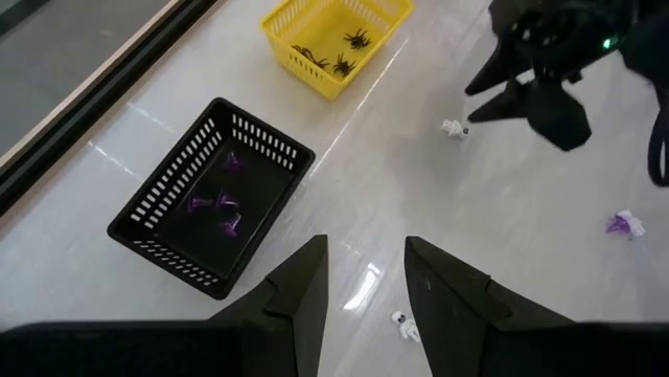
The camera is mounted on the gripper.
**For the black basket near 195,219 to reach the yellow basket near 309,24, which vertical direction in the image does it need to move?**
up

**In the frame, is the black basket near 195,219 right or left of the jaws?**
left

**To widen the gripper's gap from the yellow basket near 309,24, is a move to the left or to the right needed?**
right

